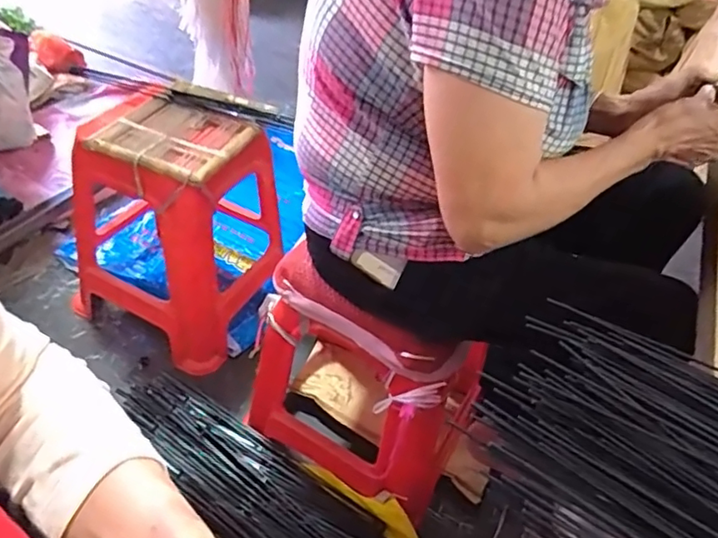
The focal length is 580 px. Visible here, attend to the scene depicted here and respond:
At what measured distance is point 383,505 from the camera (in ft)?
3.230

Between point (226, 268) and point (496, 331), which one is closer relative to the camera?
point (496, 331)

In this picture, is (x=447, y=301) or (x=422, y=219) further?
(x=447, y=301)

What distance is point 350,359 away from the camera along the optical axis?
129.7 cm

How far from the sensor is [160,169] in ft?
3.248

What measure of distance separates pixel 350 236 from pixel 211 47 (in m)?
1.152

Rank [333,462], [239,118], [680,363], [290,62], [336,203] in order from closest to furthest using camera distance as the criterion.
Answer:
[680,363]
[336,203]
[333,462]
[239,118]
[290,62]

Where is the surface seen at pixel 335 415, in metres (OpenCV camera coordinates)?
(-0.049, 0.301, 1.185)

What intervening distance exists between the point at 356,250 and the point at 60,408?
1.369ft

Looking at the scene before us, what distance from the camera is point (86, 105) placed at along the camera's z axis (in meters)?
1.917

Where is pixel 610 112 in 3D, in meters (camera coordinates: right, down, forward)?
(0.333, -0.206, 0.763)

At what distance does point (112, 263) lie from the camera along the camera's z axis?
4.667 feet

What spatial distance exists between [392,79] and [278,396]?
64.2cm

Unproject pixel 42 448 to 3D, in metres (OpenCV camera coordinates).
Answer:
(-0.175, 0.099, 0.320)

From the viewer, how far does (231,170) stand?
1.173 metres

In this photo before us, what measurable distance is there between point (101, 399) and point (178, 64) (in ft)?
7.068

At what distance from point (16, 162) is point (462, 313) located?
1389 mm

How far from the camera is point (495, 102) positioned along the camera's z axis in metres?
0.532

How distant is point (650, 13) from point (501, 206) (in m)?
1.730

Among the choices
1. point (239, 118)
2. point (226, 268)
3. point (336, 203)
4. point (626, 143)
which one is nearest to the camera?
point (626, 143)

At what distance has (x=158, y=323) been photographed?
1188mm

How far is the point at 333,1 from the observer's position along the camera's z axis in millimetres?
619

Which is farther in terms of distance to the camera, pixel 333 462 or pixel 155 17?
pixel 155 17
